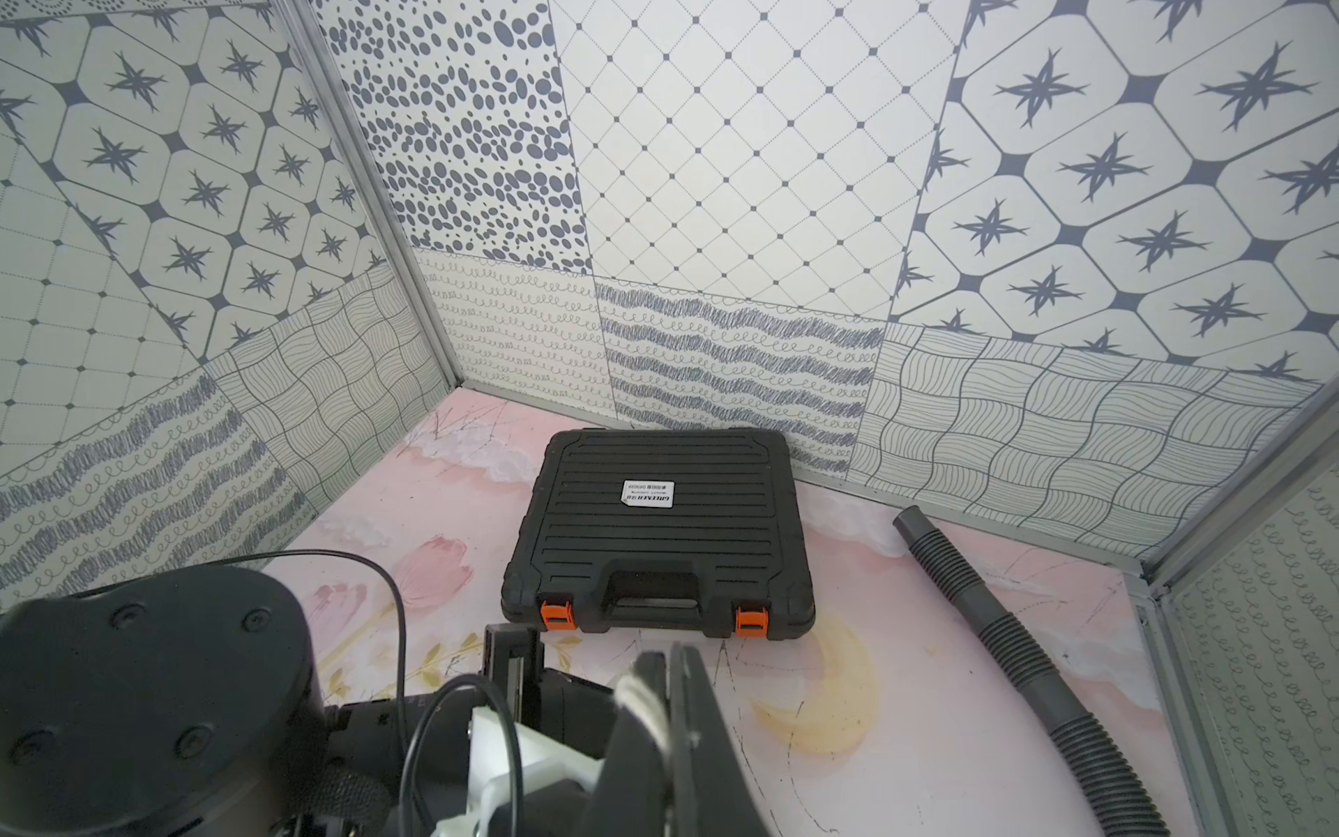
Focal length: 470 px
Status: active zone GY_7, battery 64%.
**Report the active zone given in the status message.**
The active zone is GY_7.

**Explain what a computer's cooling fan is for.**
A cooling fan moves air through a computer to carry heat away from its components.

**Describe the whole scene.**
A black plastic case with two orange latches lies on a pink surface painted with flowers and a yellow crescent, and a dark grey ribbed hose lies to its right. The surrounding panels are covered in grey and white patchwork patterns, with stars, dots, waves and squiggles. Black robot parts and cables fill the lower left and bottom of the view.

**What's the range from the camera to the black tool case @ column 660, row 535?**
approx. 590 millimetres

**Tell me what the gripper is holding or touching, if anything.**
The gripper doesn't appear to be holding or touching anything.

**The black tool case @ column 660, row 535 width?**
approx. 360 millimetres

